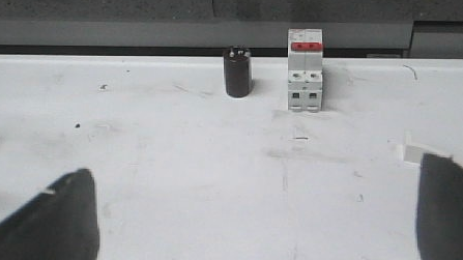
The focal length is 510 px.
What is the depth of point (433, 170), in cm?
10.8
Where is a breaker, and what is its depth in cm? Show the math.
Pixel: (305, 69)
Edges: (305, 29), (305, 110)
Apparent size = 110 - 29 = 81 px
Real size ≈ 8.6 cm
Distance from the camera = focal length × real size / apparent size = 510 × 8.6 / 81 = 54.1 cm
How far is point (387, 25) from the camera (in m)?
0.586
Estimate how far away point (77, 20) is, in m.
0.604
